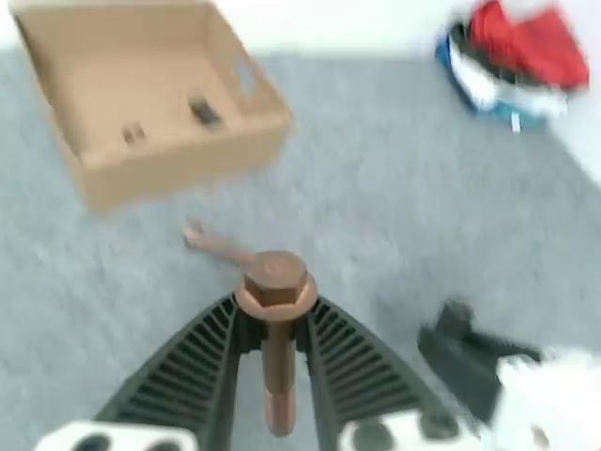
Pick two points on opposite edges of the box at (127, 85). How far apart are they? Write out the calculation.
Real span ≈ 19.8 cm
Edge pixels: (50, 107), (247, 53)
Span in the image = √((247 − 50)² + (107 − 53)²) = 204 px
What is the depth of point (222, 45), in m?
0.469
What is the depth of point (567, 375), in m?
0.197
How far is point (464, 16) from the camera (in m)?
0.648
